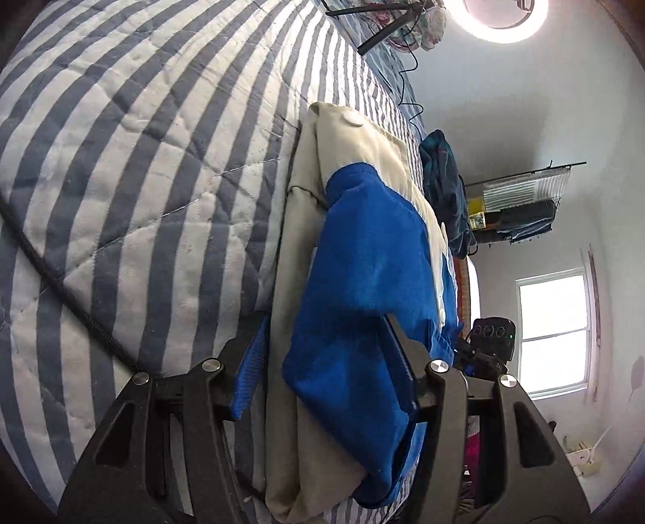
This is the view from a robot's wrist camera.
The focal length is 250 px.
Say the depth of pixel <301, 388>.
Pixel <301, 388> sits 9.1 centimeters from the camera.
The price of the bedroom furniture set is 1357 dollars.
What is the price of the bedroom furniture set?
The bedroom furniture set is priced at 1357 dollars.
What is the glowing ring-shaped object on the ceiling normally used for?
Lighting the room
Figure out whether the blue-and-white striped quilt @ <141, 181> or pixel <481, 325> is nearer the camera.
Measured from the camera, the closer of pixel <481, 325> and the blue-and-white striped quilt @ <141, 181> is the blue-and-white striped quilt @ <141, 181>.
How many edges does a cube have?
Twelve edges
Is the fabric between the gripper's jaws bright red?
No, the fabric between the jaws is blue and cream.
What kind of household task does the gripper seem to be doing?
Handling or folding clothes
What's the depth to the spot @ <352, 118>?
Seen from the camera, the spot @ <352, 118> lies at a depth of 13.9 centimeters.
